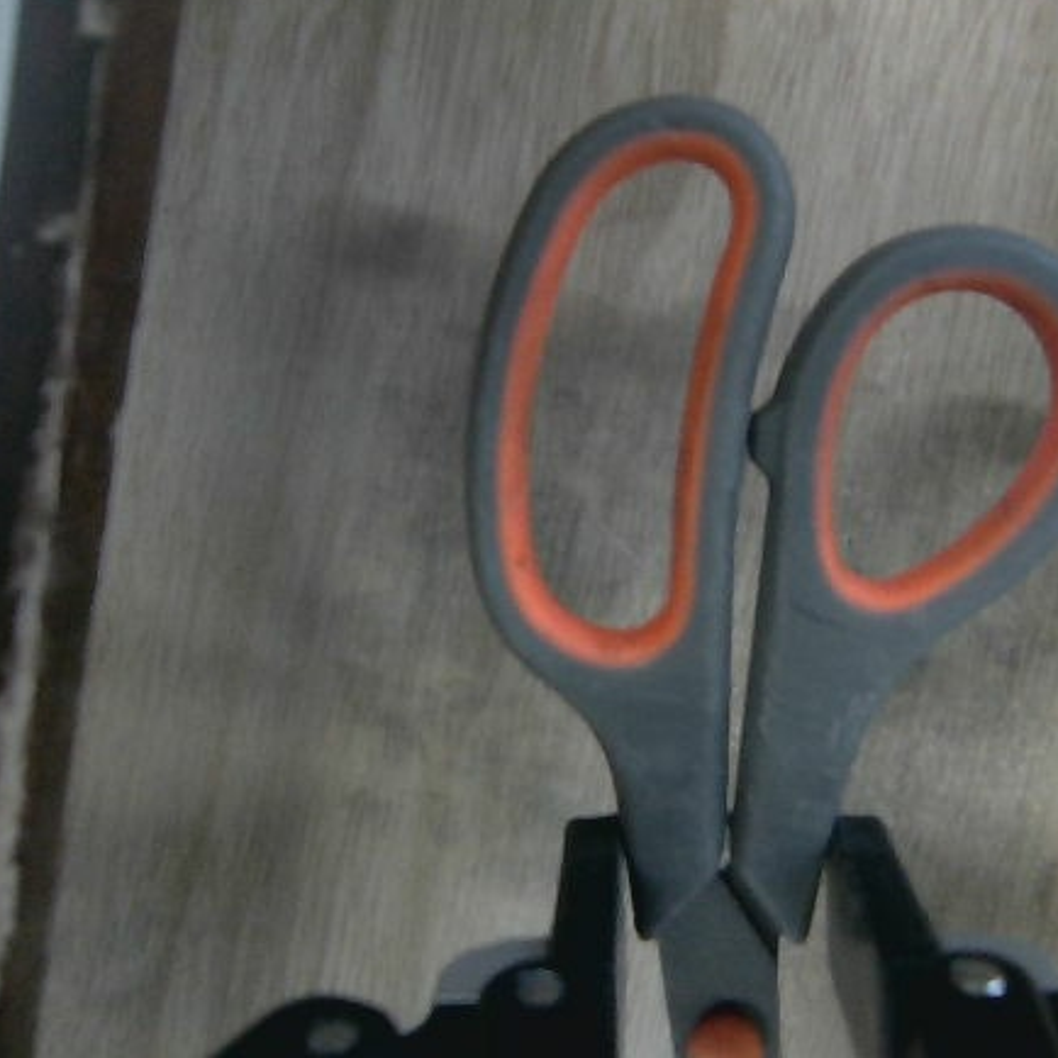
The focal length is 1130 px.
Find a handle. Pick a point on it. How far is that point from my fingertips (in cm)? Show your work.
Where the fingertips would meet: at (725, 884), depth: about 16.0 cm
Handle: at (649, 681), depth: about 13.4 cm
Ahead = object depth - fingertip depth = 13.4 - 16.0 = -2.6 cm
Right of the fingertips: about -1.1 cm
Down from the fingertips: about -3.4 cm
Total distance = sqrt(ahead^2 + right^2 + down^2) = sqrt((-2.6)^2 + (-1.1)^2 + (-3.4)^2) = 4.4 cm
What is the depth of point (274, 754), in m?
0.19
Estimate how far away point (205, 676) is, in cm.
19.1
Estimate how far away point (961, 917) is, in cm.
19.4
